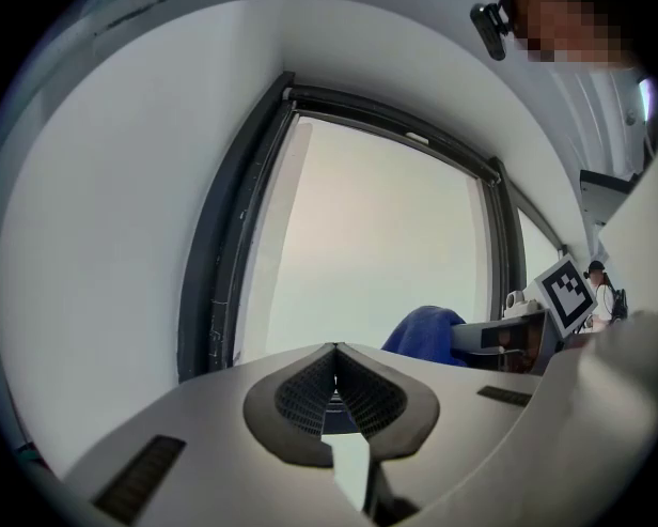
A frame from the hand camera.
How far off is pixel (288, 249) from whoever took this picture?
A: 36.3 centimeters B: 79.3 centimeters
A: 36.3 centimeters
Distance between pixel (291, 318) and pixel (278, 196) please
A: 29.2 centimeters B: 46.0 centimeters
A: 29.2 centimeters
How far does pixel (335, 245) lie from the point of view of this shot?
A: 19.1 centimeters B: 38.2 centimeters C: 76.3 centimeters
B: 38.2 centimeters
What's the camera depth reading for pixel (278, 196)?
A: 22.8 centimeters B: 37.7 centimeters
B: 37.7 centimeters
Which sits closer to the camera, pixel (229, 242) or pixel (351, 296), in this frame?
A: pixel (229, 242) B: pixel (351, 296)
A: pixel (229, 242)
